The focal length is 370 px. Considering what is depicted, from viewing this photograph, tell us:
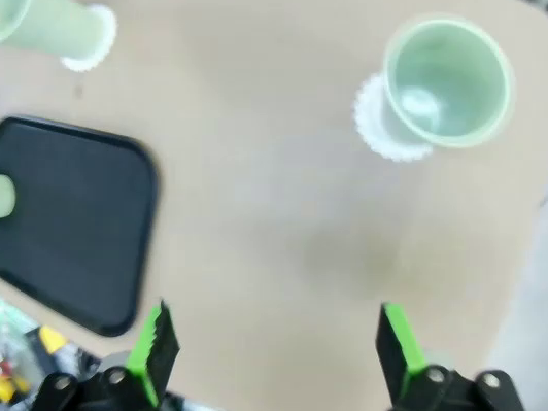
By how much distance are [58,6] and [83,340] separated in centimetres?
44.2

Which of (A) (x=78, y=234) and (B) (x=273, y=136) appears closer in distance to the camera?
(B) (x=273, y=136)

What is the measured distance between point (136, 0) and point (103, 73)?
0.106 m

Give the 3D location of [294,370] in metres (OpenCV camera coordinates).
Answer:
(0.024, 0.194, 0.411)

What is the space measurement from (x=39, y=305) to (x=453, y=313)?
0.566 meters

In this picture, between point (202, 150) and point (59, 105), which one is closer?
point (202, 150)

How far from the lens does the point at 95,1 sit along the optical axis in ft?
1.406

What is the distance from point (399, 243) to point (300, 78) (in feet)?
0.666

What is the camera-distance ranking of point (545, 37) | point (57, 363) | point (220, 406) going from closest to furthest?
point (545, 37) < point (220, 406) < point (57, 363)

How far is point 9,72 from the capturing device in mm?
470

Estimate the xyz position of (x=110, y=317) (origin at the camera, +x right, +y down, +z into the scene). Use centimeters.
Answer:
(-21.6, 14.8, 44.7)

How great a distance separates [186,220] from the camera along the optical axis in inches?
16.62

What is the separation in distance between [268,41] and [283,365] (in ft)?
1.213

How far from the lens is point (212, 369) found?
432mm

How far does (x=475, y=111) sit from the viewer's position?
0.265 m

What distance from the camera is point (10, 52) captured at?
18.45 inches

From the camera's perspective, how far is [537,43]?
12.68 inches

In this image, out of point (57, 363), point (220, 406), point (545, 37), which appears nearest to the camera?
point (545, 37)

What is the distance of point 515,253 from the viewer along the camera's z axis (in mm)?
348

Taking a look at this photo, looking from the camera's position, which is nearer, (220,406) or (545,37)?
(545,37)

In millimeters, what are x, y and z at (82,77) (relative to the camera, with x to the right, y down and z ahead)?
(-257, -173, 439)

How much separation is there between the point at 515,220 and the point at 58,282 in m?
0.589

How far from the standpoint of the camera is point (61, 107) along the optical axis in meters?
0.449
